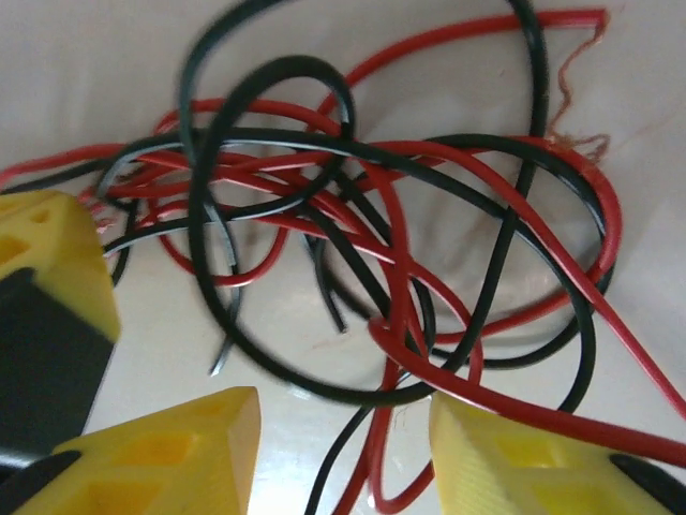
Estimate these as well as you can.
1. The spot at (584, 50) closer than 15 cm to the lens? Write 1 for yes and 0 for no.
1
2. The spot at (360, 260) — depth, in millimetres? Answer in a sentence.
The spot at (360, 260) sits 101 mm from the camera.
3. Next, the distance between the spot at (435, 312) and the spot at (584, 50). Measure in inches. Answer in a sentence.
Taking depth into account, the spot at (435, 312) and the spot at (584, 50) are 2.9 in apart.
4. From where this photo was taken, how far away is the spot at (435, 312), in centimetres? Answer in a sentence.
The depth of the spot at (435, 312) is 12.3 cm.
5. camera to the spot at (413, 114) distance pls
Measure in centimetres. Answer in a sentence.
The spot at (413, 114) appears at a camera distance of 9.9 cm.
